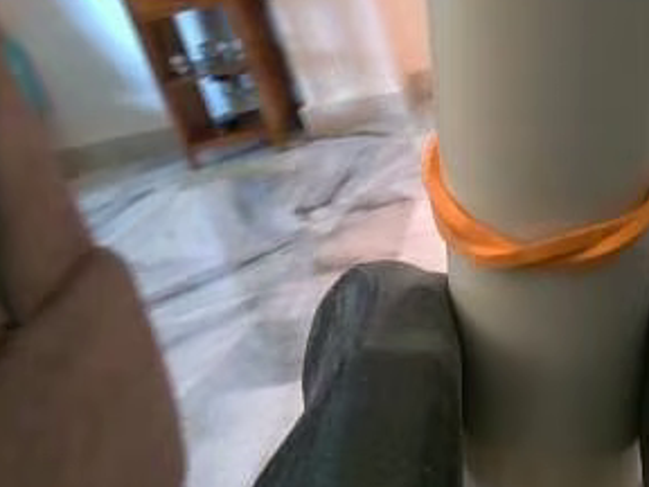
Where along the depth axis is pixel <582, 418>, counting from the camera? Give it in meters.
0.088 m.
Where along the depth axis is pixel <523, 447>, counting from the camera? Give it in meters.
0.091 m.
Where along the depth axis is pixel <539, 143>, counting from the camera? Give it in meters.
0.072 m.
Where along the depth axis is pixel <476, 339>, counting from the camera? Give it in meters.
0.087 m.
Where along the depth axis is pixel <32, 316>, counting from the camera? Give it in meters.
1.070 m.
